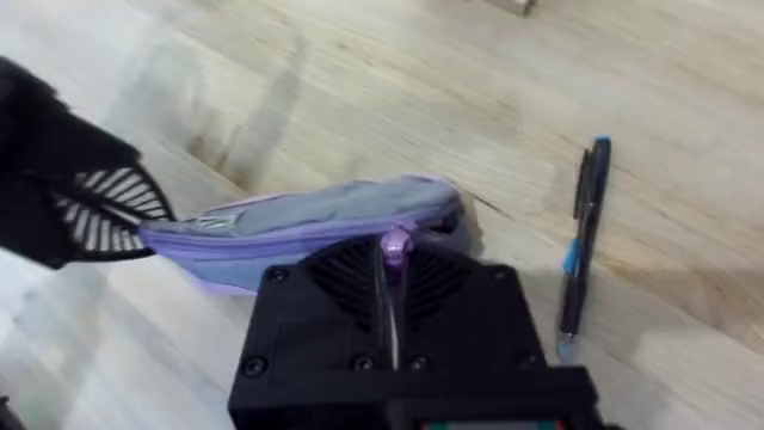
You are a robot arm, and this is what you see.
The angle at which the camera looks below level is 70 degrees.
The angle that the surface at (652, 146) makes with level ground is 0 degrees.
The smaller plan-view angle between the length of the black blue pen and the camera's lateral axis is 77 degrees.
